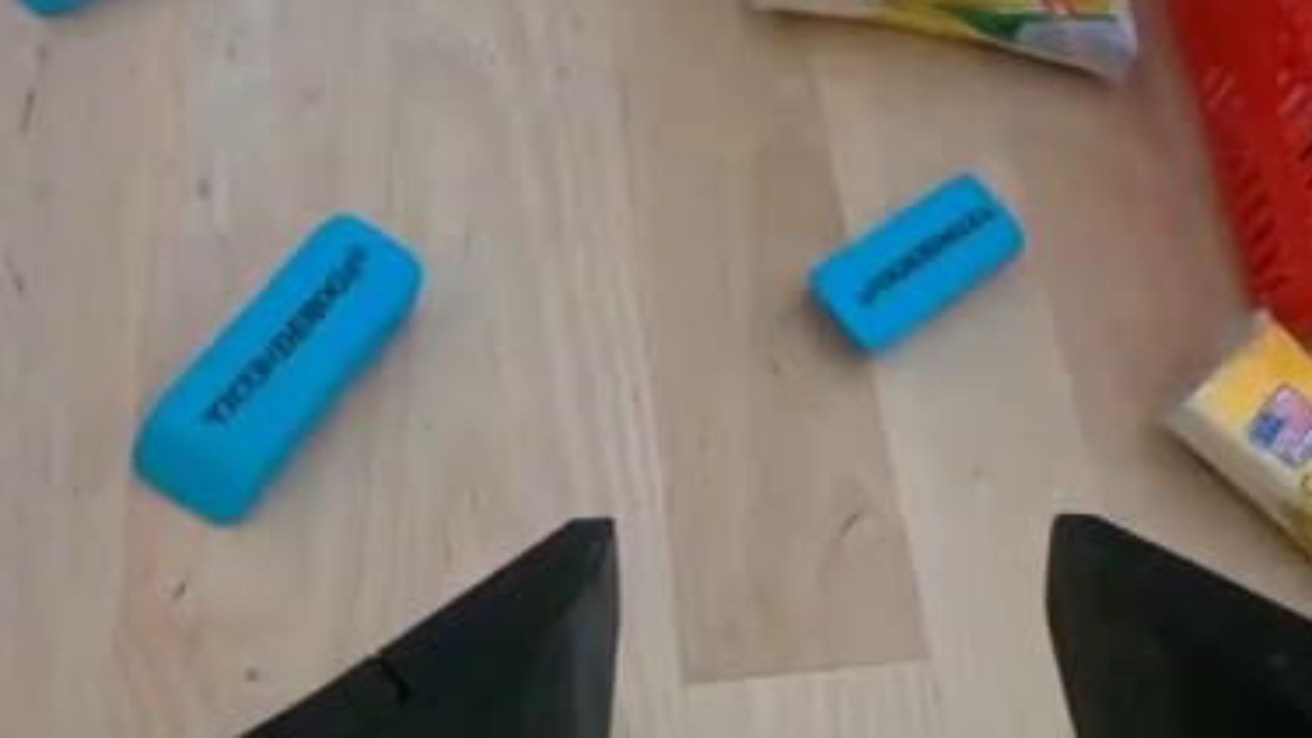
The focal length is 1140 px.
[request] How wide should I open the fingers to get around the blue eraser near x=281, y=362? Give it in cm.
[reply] The blue eraser near x=281, y=362: about 2.4 cm.
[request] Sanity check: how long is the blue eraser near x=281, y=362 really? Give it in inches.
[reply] Approximately 2.4 in.
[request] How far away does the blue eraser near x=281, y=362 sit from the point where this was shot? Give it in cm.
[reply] I'd say 20.0 cm.
